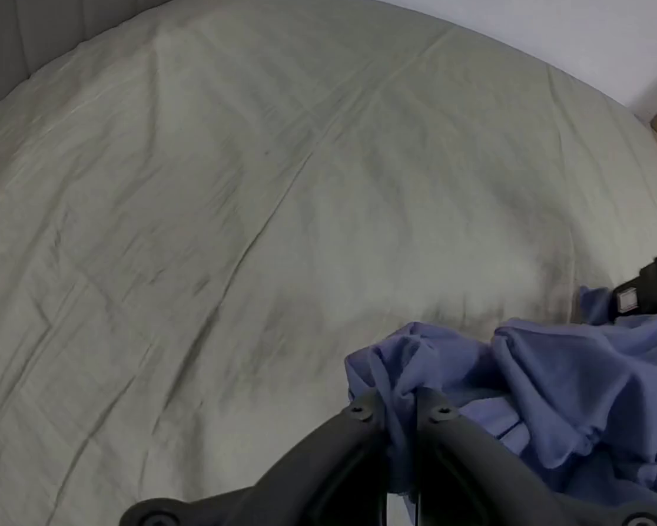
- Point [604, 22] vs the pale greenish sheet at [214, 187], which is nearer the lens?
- Looks like the pale greenish sheet at [214, 187].
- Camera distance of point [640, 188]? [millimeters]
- It's roughly 377 millimeters from the lens.
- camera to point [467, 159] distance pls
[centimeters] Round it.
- It's roughly 32 centimeters from the lens.
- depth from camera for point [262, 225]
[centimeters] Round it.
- I'd estimate 24 centimeters.
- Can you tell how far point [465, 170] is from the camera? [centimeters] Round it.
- Roughly 31 centimeters from the viewpoint.
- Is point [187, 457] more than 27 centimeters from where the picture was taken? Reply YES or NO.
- NO
